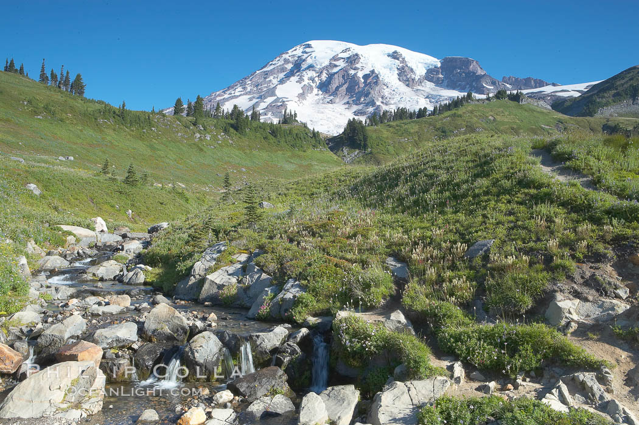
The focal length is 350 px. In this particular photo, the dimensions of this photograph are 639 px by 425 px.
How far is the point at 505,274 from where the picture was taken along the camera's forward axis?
10500mm

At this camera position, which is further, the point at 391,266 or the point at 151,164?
the point at 151,164

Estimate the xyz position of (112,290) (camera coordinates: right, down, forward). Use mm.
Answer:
(-10036, 3787, 16984)

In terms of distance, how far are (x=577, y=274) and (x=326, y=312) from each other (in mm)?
7557

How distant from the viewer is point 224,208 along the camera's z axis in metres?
32.4

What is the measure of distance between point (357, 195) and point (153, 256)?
45.6 ft

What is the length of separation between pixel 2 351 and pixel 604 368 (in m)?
14.2

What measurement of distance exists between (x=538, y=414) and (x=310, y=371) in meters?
5.64

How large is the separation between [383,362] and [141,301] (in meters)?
11.6

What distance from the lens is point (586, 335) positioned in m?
8.40

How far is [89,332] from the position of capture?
10859 mm

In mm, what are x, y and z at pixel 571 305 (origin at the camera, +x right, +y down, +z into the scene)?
(6486, 2408, 9039)

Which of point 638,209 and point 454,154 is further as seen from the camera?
point 454,154

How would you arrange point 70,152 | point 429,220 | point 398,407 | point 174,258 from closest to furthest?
point 398,407 → point 429,220 → point 174,258 → point 70,152

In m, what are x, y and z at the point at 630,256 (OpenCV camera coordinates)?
(8.87, 1.26, 10.01)

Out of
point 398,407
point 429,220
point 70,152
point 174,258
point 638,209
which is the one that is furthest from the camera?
point 70,152

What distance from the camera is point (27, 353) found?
32.2 feet

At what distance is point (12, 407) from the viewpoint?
7.39 meters

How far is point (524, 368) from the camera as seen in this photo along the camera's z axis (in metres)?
7.81

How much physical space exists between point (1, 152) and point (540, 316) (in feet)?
199

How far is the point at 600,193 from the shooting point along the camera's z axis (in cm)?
1321

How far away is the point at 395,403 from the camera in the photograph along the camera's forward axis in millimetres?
7102

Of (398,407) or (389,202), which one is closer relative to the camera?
(398,407)
